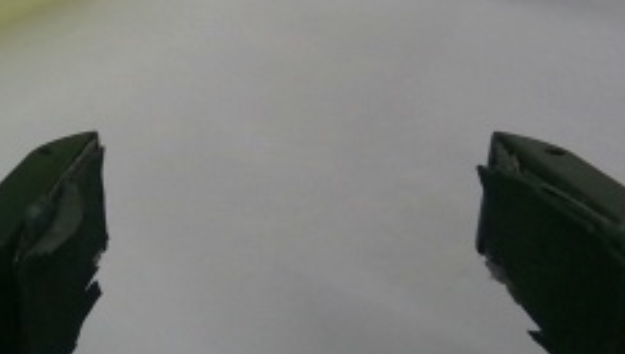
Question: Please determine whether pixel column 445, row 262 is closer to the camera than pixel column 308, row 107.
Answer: Yep.

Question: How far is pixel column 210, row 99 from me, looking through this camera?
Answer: Around 20.0 centimetres.

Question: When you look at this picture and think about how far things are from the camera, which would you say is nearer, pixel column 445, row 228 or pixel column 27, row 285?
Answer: Pixel column 27, row 285.

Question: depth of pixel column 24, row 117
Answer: Around 20.6 centimetres.

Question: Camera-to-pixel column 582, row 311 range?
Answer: Around 8.0 centimetres.

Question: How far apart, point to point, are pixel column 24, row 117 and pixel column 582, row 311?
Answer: Around 19.8 centimetres.

